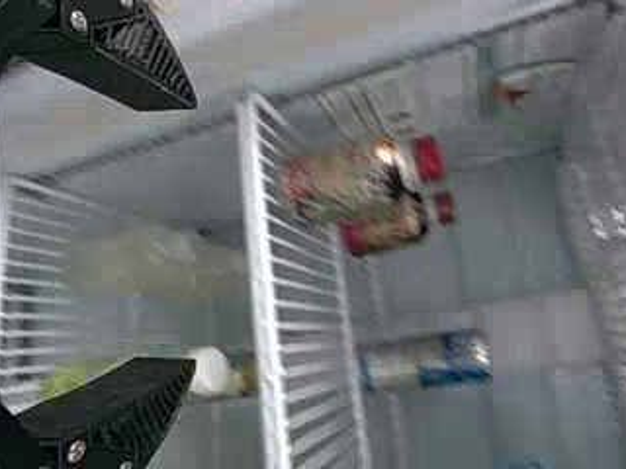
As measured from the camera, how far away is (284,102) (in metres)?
0.384

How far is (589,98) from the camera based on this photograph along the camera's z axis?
0.370 metres

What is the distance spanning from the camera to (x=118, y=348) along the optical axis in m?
0.554

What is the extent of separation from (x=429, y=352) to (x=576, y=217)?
11.20 inches

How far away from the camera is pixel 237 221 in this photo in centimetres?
69.6

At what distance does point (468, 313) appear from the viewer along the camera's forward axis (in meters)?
0.557

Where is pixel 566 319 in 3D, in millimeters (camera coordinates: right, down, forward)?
(318, 107, 506)

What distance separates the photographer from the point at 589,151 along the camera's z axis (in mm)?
411

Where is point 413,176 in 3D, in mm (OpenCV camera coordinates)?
(79, -45, 327)

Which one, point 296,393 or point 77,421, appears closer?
point 77,421

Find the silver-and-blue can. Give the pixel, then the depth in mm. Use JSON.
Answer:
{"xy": [443, 360], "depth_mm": 403}

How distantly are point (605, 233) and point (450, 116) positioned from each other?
0.206 metres

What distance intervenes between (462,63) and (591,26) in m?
0.101

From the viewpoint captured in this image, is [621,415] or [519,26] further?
[621,415]

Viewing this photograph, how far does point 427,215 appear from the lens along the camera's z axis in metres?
0.457

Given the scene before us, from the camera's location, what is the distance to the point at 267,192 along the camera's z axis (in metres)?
0.359

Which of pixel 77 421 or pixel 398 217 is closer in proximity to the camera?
pixel 77 421

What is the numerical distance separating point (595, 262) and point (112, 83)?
0.534 meters
